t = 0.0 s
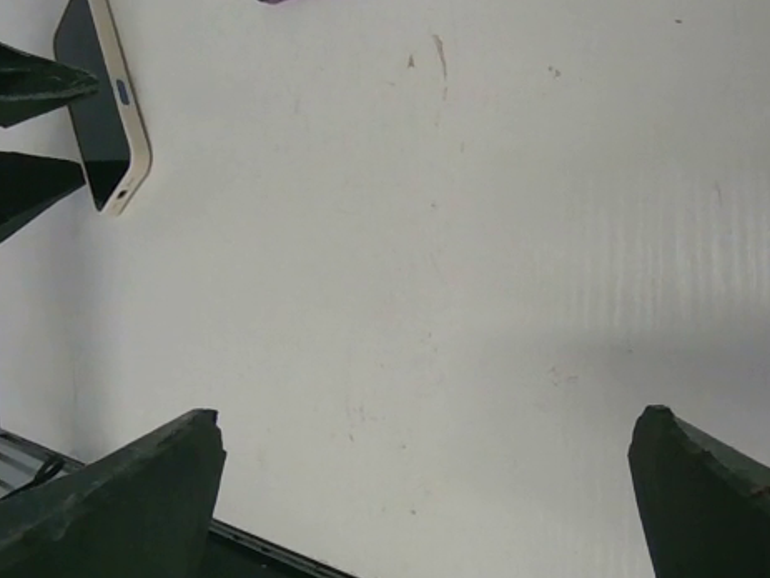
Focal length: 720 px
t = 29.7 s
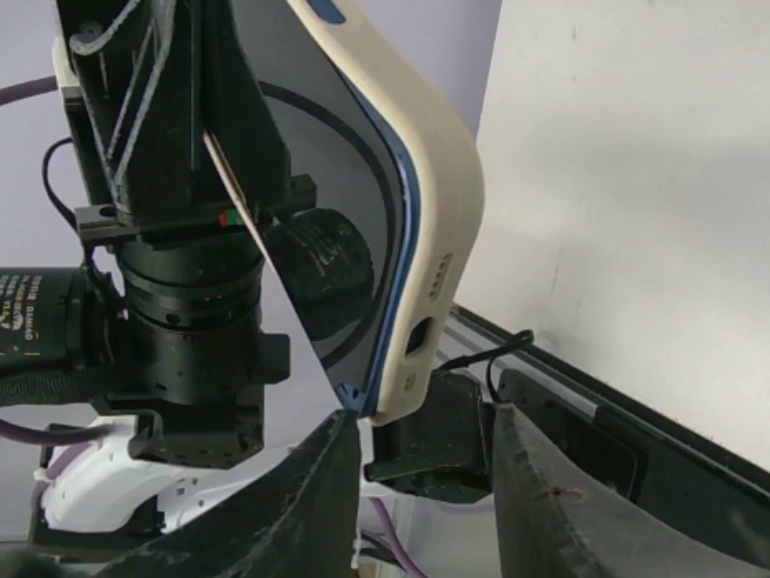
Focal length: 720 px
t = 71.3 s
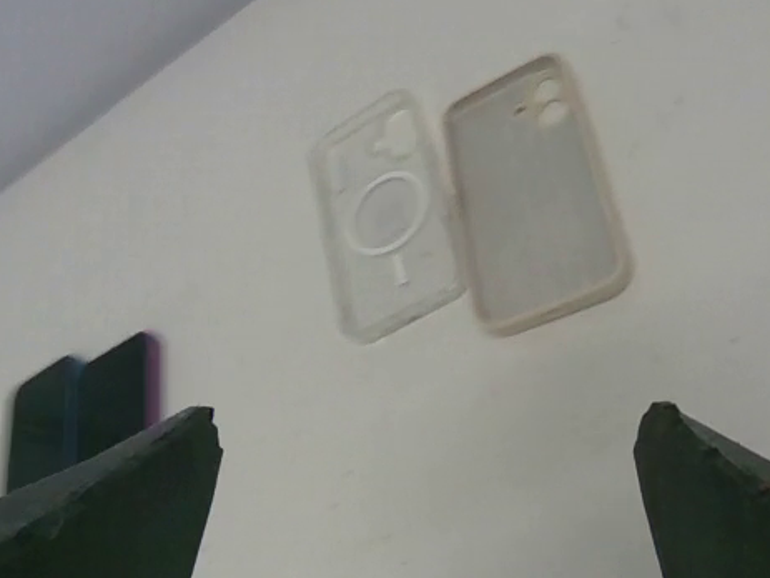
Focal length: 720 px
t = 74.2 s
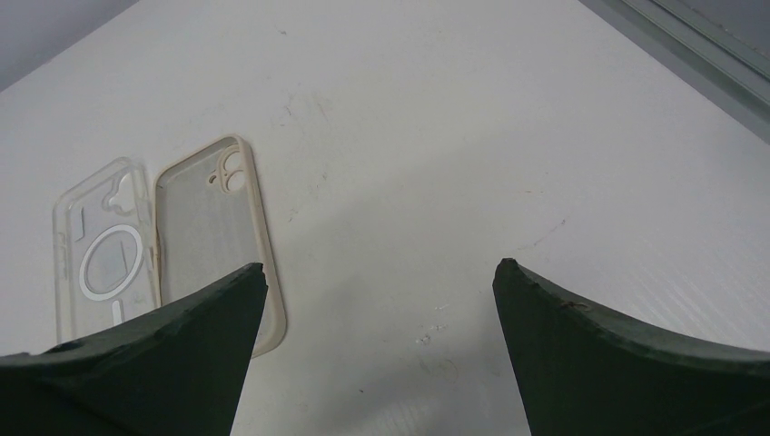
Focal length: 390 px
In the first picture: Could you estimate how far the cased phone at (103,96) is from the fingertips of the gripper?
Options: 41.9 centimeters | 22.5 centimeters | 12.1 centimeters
41.9 centimeters

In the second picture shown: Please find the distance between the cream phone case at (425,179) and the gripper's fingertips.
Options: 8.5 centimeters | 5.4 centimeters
5.4 centimeters

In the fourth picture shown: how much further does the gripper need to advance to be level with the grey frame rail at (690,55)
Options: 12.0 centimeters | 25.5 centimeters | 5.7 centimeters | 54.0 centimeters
12.0 centimeters

